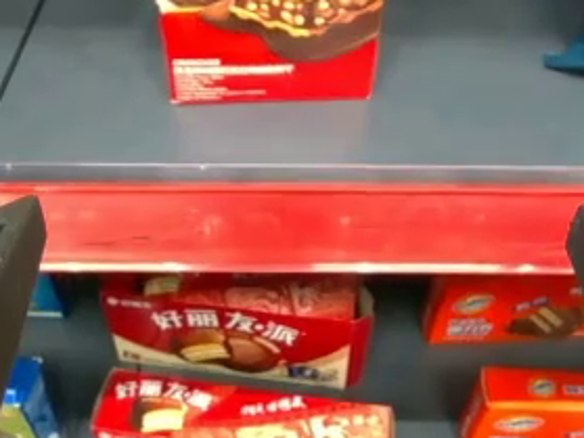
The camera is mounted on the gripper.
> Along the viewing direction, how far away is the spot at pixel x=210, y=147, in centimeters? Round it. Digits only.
31
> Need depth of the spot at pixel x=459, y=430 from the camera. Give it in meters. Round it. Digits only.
0.65
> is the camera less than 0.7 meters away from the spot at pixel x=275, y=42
yep
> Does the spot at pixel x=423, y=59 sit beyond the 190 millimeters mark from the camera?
yep
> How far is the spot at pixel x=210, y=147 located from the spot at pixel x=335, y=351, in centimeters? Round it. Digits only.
37
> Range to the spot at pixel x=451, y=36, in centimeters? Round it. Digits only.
37
